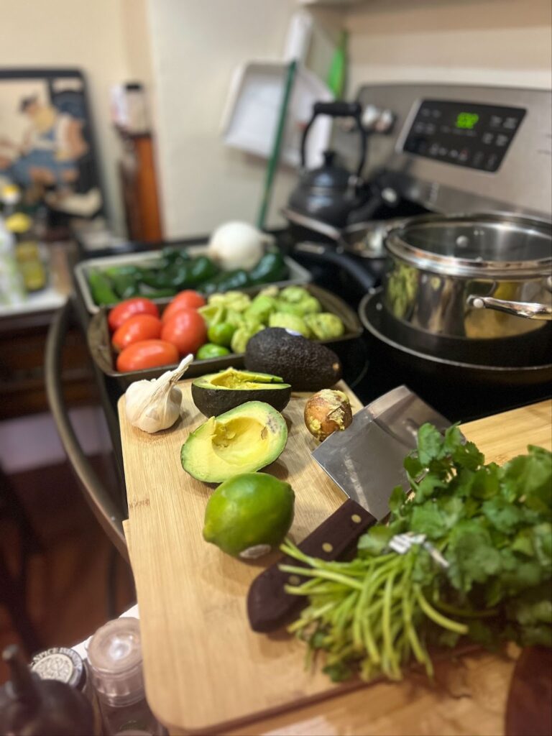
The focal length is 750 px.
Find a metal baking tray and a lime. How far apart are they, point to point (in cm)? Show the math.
Metal baking tray: at (213, 363), depth ≈ 75.3 cm
Lime: at (249, 514), depth ≈ 53.5 cm
Gap across the image ≈ 11.8 cm
Depth gap = 75.3 - 53.5 = 21.8 cm
Straight-line distance = √(gap across the image² + depth gap²) = √(11.8² + 21.8²) = 24.8 cm
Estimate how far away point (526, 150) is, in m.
0.86
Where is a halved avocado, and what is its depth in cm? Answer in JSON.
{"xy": [235, 442], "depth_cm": 64.6}
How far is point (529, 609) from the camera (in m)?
0.49
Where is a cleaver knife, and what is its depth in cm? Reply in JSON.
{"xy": [362, 487], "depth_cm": 60.5}
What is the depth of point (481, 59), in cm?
95.9
